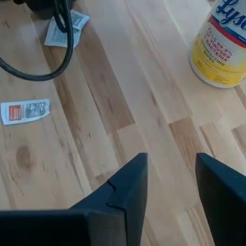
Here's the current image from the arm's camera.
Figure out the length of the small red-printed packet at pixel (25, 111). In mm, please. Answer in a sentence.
I'd say 64 mm.
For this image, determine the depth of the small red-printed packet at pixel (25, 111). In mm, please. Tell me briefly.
Roughly 301 mm.
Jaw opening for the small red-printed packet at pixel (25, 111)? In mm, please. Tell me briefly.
30 mm
